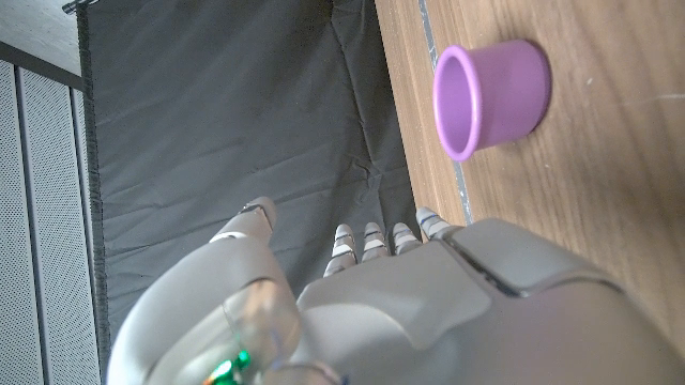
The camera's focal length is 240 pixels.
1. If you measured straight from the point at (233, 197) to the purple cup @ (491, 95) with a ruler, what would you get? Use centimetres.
58.5 centimetres
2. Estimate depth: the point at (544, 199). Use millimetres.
140 millimetres
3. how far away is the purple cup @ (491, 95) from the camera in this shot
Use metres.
0.119 metres
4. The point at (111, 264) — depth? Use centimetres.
63.9 centimetres
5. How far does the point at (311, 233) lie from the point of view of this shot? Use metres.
0.552 metres
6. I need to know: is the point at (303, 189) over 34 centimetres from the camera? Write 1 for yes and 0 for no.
1
